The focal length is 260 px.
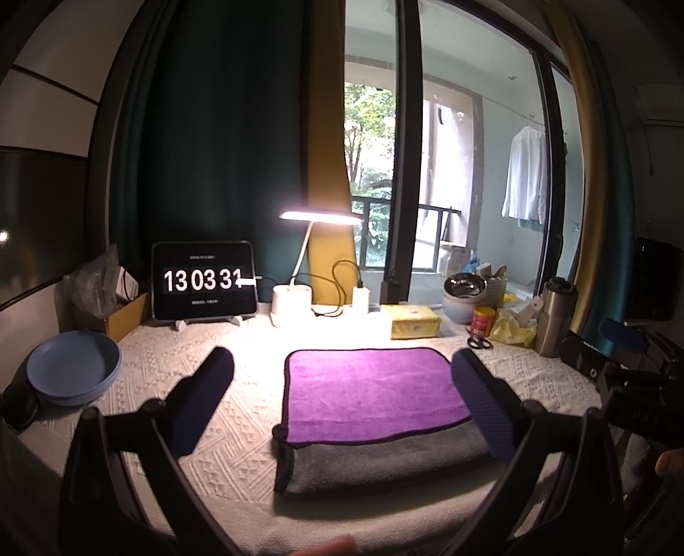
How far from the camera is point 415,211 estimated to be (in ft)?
2.538

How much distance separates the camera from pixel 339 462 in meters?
0.221

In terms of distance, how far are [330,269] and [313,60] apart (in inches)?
20.83

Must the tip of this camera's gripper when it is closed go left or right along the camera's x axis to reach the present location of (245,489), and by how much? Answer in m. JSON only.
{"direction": "left", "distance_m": 0.093}

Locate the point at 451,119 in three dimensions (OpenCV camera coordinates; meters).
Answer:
(1.184, -1.666, 2.247)

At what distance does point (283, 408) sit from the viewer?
1.028 ft

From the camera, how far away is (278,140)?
1.732 feet

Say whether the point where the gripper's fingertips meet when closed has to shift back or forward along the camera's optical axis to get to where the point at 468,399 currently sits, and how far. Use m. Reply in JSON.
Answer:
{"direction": "back", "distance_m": 0.041}

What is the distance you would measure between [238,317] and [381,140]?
2397mm

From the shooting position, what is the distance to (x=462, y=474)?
0.671ft

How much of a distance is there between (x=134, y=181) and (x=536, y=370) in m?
0.997

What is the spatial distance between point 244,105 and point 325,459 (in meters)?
0.686

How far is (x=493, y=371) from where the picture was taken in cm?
41.3

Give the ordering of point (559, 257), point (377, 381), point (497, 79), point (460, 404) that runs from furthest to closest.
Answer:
1. point (497, 79)
2. point (559, 257)
3. point (377, 381)
4. point (460, 404)

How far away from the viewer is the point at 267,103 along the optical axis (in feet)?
1.618

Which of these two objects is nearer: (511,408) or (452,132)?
(511,408)

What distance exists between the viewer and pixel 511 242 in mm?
2341

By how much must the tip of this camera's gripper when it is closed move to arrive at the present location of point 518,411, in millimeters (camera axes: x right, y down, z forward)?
(58, 9, -69)

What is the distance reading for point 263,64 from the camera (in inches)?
17.88

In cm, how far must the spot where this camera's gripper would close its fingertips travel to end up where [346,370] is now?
31.4

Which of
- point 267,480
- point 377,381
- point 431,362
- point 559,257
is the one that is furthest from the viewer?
point 559,257

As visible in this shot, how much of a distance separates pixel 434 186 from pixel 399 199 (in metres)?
2.300

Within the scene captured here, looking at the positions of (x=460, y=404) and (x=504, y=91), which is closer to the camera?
(x=460, y=404)

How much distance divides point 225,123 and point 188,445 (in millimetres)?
647

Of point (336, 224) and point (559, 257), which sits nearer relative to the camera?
point (336, 224)

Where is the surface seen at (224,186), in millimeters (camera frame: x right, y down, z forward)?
(-276, -215, 557)

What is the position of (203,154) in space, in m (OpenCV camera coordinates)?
(-0.324, -0.291, 0.514)
